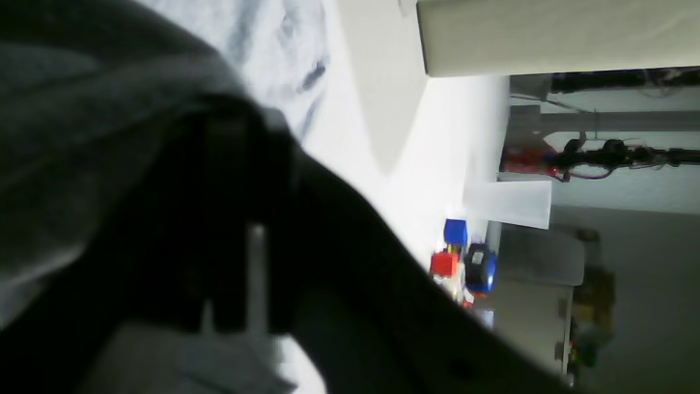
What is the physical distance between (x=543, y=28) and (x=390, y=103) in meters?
0.19

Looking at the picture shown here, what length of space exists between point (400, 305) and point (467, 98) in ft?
3.26

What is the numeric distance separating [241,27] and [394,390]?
0.850 feet

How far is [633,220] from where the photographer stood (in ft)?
14.06

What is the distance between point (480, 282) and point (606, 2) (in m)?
0.59

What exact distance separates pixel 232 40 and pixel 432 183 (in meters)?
0.55

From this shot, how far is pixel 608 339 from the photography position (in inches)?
172.66

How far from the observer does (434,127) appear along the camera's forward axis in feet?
2.59

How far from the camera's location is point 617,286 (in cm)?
434.7

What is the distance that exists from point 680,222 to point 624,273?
19.99 inches

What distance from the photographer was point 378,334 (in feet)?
0.21

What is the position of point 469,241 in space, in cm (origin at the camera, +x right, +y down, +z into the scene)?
(21.5, 8.4, 105.6)

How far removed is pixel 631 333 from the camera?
4354 millimetres

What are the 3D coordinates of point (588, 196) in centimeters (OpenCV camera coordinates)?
(171.9, -0.8, 433.2)

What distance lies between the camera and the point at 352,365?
0.07 m

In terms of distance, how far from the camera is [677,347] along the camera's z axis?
169.46 inches

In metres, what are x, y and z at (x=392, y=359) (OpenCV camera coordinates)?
(0.004, 0.018, 0.063)

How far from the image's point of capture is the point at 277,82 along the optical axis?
0.33 metres
